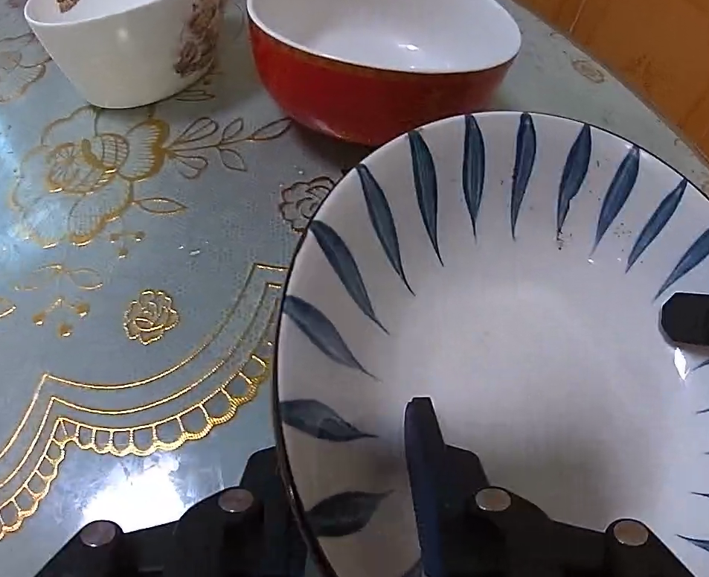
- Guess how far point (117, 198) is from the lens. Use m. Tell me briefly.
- Along the camera's viewing axis, point (117, 198) is 0.185m out.
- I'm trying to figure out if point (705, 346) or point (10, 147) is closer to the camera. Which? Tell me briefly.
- Of point (10, 147) and point (705, 346), the one nearer the lens is point (705, 346).
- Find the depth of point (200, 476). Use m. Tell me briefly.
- In camera coordinates, point (200, 476) has a depth of 0.133m.
